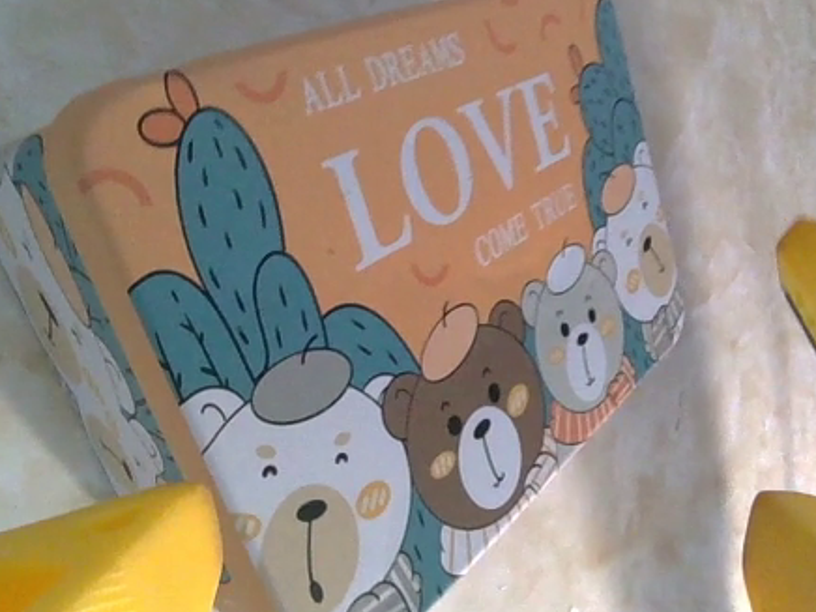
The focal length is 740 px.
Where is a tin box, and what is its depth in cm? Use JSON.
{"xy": [395, 306], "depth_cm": 16.4}
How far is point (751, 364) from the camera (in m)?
0.482
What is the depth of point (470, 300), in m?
0.182
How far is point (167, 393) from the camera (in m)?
0.129
